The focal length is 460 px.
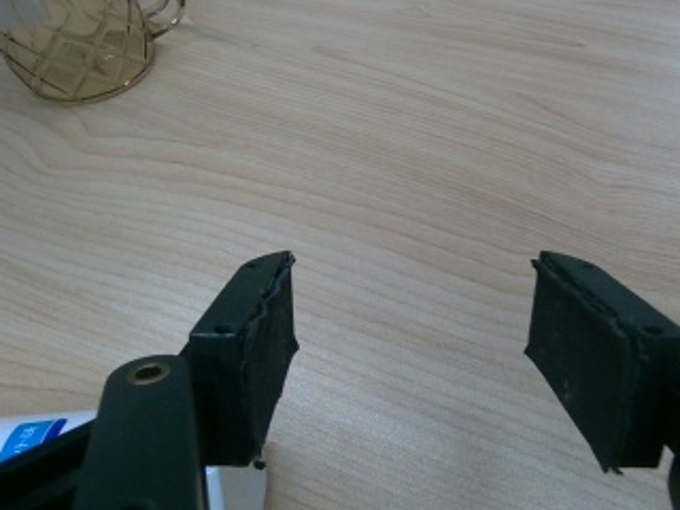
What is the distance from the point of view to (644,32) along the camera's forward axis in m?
0.251

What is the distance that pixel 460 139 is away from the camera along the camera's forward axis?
0.214 metres

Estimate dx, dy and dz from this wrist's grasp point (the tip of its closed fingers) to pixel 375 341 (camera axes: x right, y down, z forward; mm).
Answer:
(-4, 22, 50)

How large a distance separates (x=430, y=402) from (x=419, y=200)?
86 millimetres

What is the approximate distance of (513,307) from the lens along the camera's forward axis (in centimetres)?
16.4

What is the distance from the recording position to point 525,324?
0.160 meters

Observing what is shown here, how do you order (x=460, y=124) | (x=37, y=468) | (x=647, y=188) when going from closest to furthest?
(x=37, y=468) → (x=647, y=188) → (x=460, y=124)

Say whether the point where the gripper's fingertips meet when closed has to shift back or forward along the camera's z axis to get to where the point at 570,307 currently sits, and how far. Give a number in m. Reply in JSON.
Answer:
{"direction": "back", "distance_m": 0.026}

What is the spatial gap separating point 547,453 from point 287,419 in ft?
0.267

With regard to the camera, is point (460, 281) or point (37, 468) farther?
point (460, 281)

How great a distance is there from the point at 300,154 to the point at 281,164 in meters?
0.011

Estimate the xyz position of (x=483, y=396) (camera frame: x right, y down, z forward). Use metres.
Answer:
(0.047, 0.046, 0.147)

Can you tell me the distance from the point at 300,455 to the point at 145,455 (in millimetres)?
96

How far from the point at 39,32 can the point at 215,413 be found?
23.6cm

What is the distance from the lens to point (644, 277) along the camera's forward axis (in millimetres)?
166

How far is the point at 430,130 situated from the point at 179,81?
0.139m

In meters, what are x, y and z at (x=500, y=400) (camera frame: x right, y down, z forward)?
(0.052, 0.047, 0.146)

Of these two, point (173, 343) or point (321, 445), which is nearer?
point (321, 445)

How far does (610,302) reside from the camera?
76 mm

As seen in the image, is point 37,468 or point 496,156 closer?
point 37,468

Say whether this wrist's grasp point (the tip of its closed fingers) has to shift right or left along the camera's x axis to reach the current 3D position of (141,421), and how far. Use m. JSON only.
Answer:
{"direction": "left", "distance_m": 0.042}

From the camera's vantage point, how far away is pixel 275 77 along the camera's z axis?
0.251 meters

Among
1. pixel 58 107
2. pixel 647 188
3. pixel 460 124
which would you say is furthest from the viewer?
pixel 58 107

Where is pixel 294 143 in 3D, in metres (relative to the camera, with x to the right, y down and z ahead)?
(-0.021, -0.053, 0.221)

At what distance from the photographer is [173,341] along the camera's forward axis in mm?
169

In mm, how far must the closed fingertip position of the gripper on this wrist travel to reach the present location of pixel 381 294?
61

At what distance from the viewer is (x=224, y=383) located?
72 mm
